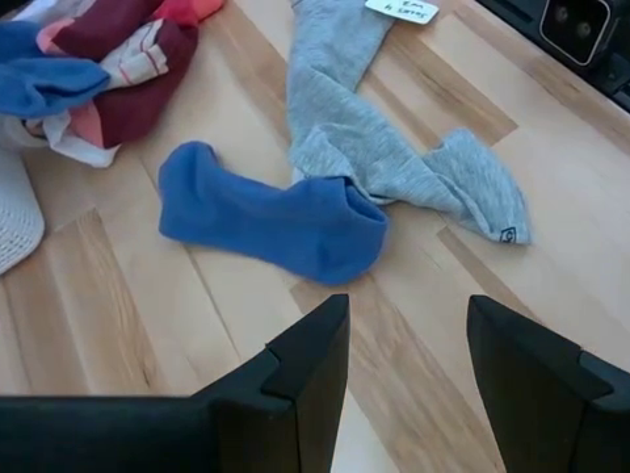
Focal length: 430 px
Horizontally, is the gripper to the left or right of the blue sock at [274, 225] in the frame? -> right
is the grey sock at [382, 145] within 0.9 cm of the gripper axis? (Y/N) -> N
